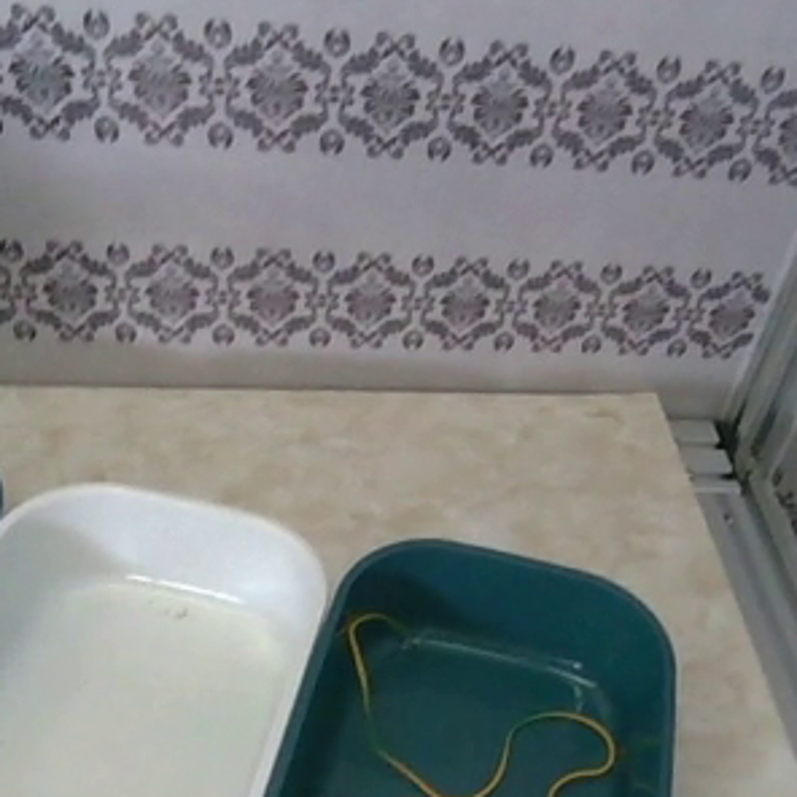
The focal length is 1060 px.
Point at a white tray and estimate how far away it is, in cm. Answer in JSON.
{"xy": [65, 752], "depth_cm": 49.6}
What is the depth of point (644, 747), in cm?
49.2
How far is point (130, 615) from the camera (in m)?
0.55
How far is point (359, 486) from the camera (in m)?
0.65
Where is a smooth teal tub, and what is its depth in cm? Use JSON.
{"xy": [617, 644], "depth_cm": 53.5}
